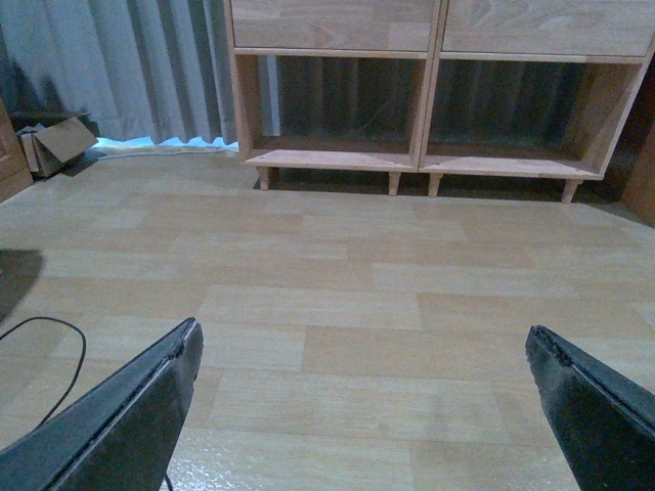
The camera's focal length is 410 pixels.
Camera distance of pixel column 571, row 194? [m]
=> Around 1.416 m.
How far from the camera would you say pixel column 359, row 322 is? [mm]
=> Roughly 865 mm from the viewpoint.
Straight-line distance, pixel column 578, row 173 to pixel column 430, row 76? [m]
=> Just about 0.636 m.
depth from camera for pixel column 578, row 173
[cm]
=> Somewhere near 139.4 cm.
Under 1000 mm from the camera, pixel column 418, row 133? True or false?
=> False
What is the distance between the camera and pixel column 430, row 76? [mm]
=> 1225 mm, roughly.
